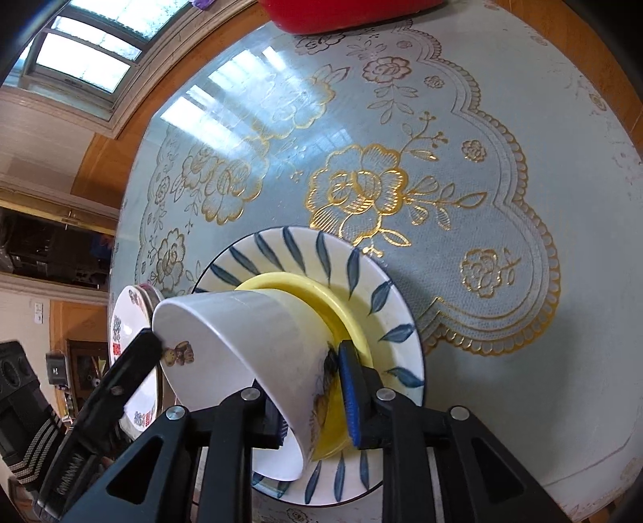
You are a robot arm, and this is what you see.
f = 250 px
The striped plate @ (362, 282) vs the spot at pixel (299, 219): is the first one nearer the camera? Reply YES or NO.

YES

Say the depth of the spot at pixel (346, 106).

roughly 201 mm

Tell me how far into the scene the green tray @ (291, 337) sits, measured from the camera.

No green tray in view, so I can't say.

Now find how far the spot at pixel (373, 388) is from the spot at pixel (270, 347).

roughly 41 mm

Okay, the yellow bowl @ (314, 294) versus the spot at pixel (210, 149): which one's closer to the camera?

the yellow bowl @ (314, 294)

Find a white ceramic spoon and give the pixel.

I can't spot any white ceramic spoon.

